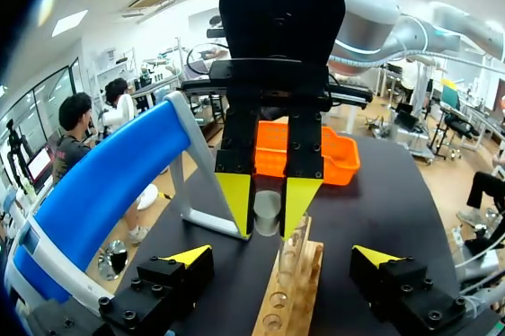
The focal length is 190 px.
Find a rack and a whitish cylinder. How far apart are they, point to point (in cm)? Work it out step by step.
Rack: at (285, 318), depth ≈ 17.4 cm
Whitish cylinder: at (268, 213), depth ≈ 11.4 cm
Difference across the image ≈ 13.7 cm
Depth difference = 17.4 - 11.4 = 6.0 cm
Distance = √(difference across the image² + depth difference²) = √(13.7² + 6.0²) = 15.0 cm
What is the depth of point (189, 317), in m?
0.226
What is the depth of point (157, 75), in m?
2.513
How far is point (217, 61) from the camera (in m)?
0.106
